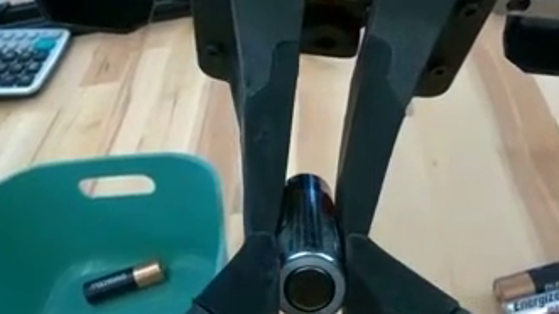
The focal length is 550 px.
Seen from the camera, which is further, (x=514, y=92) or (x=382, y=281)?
(x=514, y=92)

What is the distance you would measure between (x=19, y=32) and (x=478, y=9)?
0.588 meters

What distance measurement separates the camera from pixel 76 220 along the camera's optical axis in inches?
12.96

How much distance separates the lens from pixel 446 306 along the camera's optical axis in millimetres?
75

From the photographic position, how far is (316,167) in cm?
38.7

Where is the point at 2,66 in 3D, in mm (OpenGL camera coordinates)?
(-289, 94, -560)

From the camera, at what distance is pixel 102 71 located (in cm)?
54.9

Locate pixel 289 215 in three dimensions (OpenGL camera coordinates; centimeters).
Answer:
(0.2, -1.2, -11.6)

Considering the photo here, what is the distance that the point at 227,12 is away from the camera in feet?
0.482

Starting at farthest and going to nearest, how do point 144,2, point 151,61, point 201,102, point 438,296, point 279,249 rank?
1. point 151,61
2. point 201,102
3. point 144,2
4. point 279,249
5. point 438,296

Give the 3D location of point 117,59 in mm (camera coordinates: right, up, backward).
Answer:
(-167, 100, -560)

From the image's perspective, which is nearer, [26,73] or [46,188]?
[46,188]

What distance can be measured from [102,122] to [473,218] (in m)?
0.320

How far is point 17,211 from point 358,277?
281 mm

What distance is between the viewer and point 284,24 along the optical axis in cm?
12.8

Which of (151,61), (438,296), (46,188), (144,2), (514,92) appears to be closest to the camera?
(438,296)

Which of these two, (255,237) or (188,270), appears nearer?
(255,237)

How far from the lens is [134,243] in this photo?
0.338 m

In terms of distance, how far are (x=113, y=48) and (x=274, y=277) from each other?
54.4cm

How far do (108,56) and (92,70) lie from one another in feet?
0.083

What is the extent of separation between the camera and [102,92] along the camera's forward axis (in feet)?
1.707

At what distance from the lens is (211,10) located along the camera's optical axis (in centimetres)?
14.8

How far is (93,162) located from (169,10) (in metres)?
0.342
